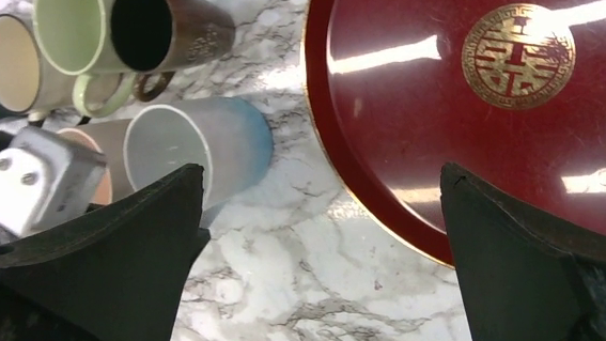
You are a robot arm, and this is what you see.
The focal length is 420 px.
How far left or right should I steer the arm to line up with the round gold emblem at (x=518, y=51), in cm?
Best guess: 12.9 centimetres right.
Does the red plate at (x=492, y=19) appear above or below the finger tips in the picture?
In the picture, the red plate at (x=492, y=19) is above the finger tips.
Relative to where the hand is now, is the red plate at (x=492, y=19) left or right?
I'd say right.
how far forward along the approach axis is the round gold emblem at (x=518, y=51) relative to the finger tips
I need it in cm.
Around 13.2 centimetres to go.
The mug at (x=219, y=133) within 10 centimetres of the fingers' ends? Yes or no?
no
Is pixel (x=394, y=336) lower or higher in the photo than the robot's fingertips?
In the photo, pixel (x=394, y=336) appears lower than the robot's fingertips.
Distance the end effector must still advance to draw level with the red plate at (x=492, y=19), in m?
Something like 0.152 metres.
